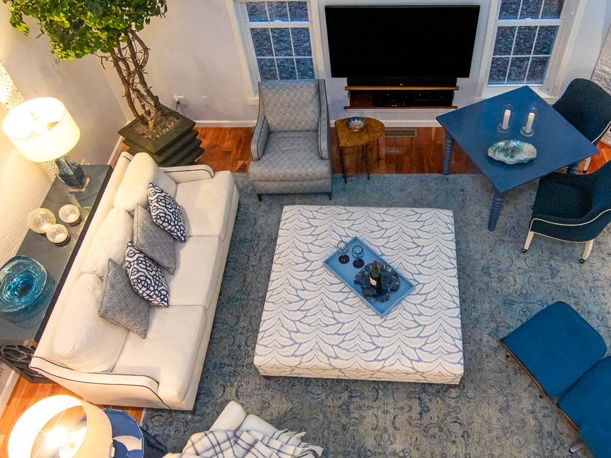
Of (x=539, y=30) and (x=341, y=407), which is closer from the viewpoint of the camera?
(x=341, y=407)

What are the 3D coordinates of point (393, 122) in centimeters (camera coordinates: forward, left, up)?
(556, -98, 118)

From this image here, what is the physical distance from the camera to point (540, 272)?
4198 millimetres

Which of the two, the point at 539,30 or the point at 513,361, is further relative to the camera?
the point at 539,30

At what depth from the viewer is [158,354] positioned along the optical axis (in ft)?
12.1

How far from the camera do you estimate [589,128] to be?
434cm

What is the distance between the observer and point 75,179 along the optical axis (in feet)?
14.8

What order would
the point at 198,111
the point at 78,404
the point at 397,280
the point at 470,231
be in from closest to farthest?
1. the point at 78,404
2. the point at 397,280
3. the point at 470,231
4. the point at 198,111

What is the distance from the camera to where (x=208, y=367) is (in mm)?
4094

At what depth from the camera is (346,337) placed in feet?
11.9

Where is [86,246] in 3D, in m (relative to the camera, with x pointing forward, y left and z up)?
(3.93, 1.56, -0.12)

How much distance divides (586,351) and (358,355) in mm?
1531

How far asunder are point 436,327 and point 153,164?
2632 millimetres

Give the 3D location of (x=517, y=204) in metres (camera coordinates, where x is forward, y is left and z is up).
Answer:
(4.71, -2.04, 0.23)

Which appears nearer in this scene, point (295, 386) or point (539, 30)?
point (295, 386)

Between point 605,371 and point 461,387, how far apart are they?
0.99 m

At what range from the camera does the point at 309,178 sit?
4.67 metres

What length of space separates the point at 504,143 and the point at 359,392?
2.33 meters

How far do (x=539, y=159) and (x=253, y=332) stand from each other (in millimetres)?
2748

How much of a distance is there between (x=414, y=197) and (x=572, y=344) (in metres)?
2.04

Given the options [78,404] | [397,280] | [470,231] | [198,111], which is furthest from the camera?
[198,111]

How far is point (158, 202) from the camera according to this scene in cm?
412

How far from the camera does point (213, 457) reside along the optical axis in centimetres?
315
